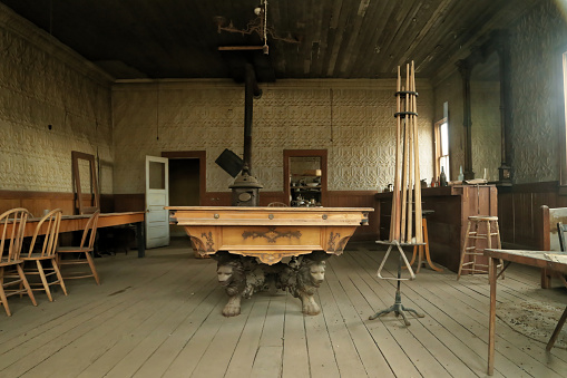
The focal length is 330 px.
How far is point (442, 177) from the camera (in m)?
5.383
